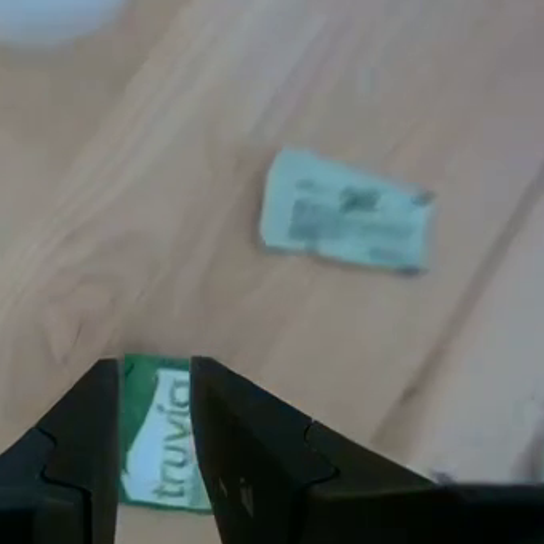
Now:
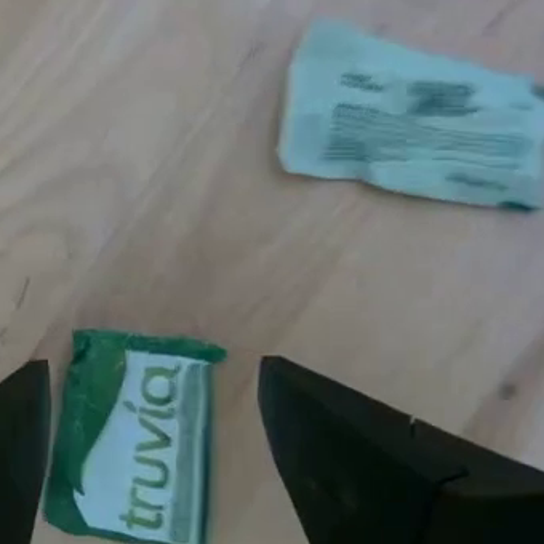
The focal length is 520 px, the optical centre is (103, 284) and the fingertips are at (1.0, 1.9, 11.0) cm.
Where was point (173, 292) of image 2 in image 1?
[188, 327]
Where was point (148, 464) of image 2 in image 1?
[173, 450]
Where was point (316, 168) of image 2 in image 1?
[283, 243]
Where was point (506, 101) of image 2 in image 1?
[399, 203]
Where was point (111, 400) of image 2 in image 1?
[147, 405]
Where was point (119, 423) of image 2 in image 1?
[153, 421]
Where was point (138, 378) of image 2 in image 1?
[167, 388]
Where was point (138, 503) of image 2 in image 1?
[167, 479]
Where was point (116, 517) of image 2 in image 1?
[150, 491]
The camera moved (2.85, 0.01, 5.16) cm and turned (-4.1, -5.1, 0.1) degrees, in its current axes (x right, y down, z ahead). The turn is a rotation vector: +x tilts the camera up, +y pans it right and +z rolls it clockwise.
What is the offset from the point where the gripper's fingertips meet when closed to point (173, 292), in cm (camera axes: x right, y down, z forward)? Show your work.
In image 1: (188, 327)
Lens distortion: small
Corrected for the turn = (188, 327) rotated by (4.1, 5.1, -0.1) degrees = (236, 290)
Parallax in x = 236 − 173 = 63 px
Pixels from centre = 236 − 103 = 133 px
Depth = (focal length × move right − pixels from centre × move ahead) / parallax = (520 × 2.85 − 133 × 5.16) / 63 = (1482 − 686.28) / 63 = 795.72 / 63 = 12.6 cm
Right of the camera = (x − centre x) × depth / focal length = (173 − 103) × 12.6 / 520 = 1.7 cm
Down from the camera = (y − centre y) × depth / focal length = (292 − 284) × 12.6 / 520 = 0.2 cm
From the fingertips = (right, down, depth) − fingertips = (1.7, 0.2, 12.6) − (1.0, 1.9, 11.0) = (0.7, -1.7, 1.6) cm
Would closing now pinch that exact spot? no
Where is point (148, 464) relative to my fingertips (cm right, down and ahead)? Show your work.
In image 1: (173, 450)
Lens distortion: small
Corrected for the turn = (173, 450) rotated by (4.1, 5.1, -0.1) degrees = (219, 412)
Parallax in x = 219 − 148 = 71 px
Pixels from centre = 219 − 103 = 116 px
Depth = (focal length × move right − pixels from centre × move ahead) / parallax = (520 × 2.85 − 116 × 5.16) / 71 = (1482 − 598.56) / 71 = 883.44 / 71 = 12.4 cm
Right of the camera = (x − centre x) × depth / focal length = (148 − 103) × 12.4 / 520 = 1.1 cm
Down from the camera = (y − centre y) × depth / focal length = (464 − 284) × 12.4 / 520 = 4.3 cm
From the fingertips = (right, down, depth) − fingertips = (1.1, 4.3, 12.4) − (1.0, 1.9, 11.0) = (0.1, 2.4, 1.4) cm
Would closing now pinch that exact spot? no
